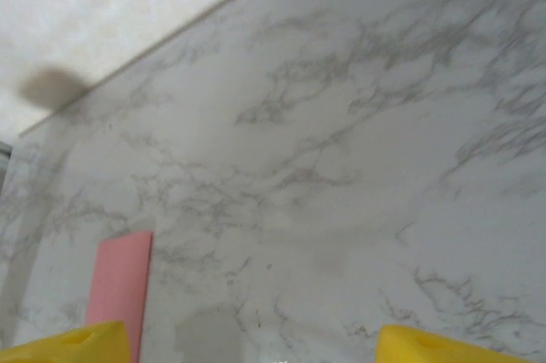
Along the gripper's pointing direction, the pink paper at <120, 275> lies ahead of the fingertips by 25 centimeters.
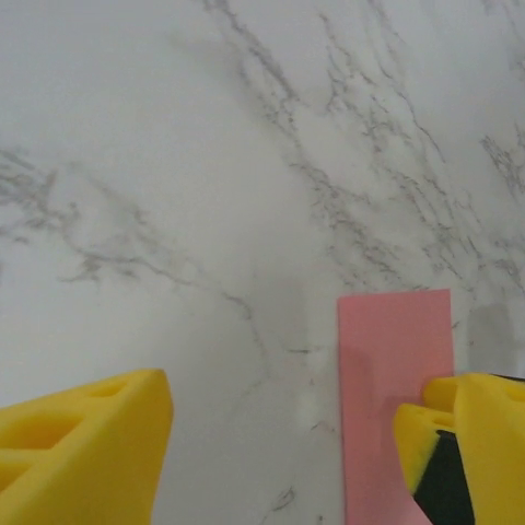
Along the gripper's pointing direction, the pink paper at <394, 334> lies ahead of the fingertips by 13 centimeters.
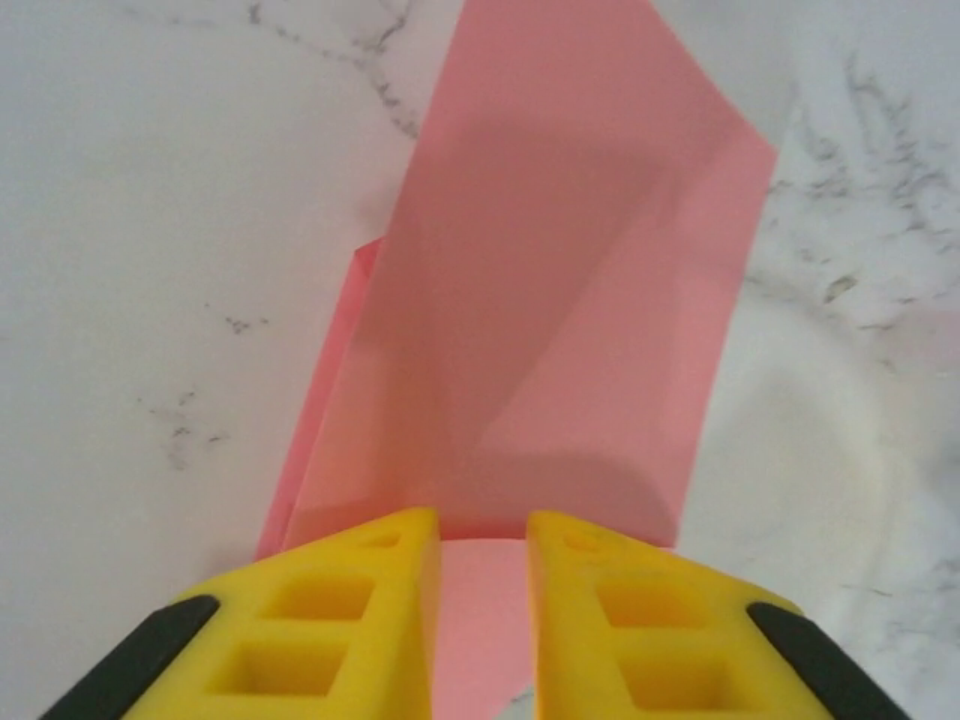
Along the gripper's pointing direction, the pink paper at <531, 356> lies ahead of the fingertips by 3 centimeters.
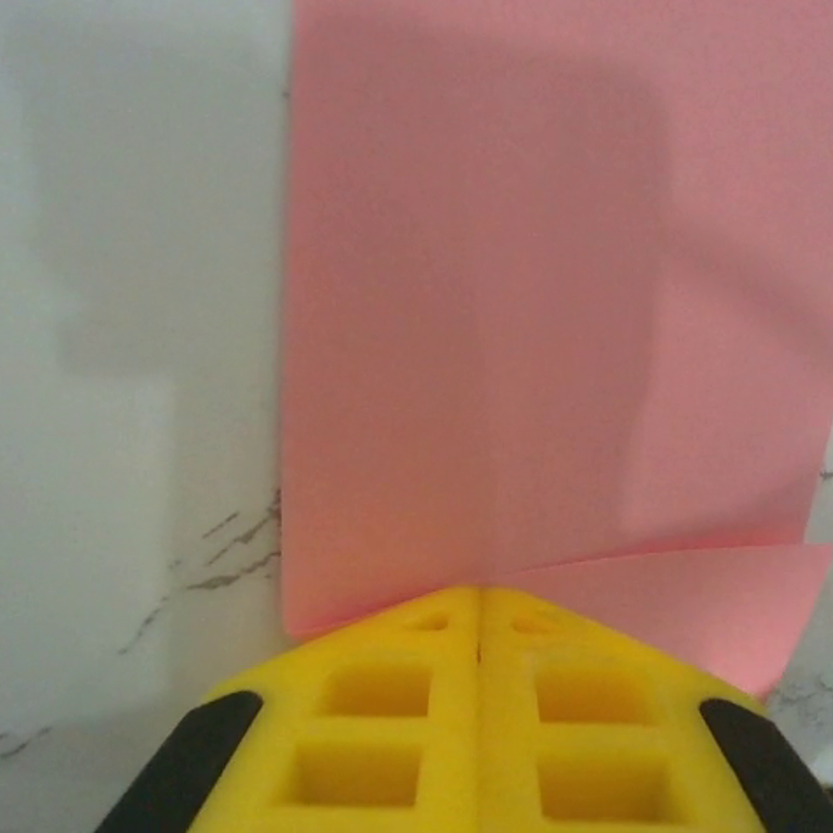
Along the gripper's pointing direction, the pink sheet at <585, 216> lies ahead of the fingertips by 2 centimeters.
